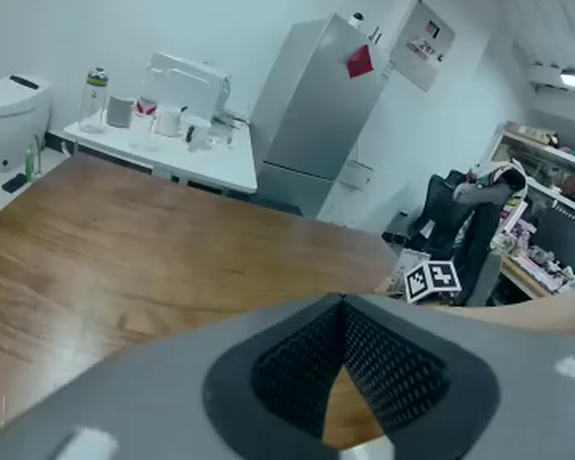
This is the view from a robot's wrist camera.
By my estimate, point (547, 251) is 1.53 m from the camera.
Along the camera's viewing axis, point (456, 101) is 1.68 m out.
Between point (416, 134) and point (182, 152), the one lying at greater depth is point (416, 134).
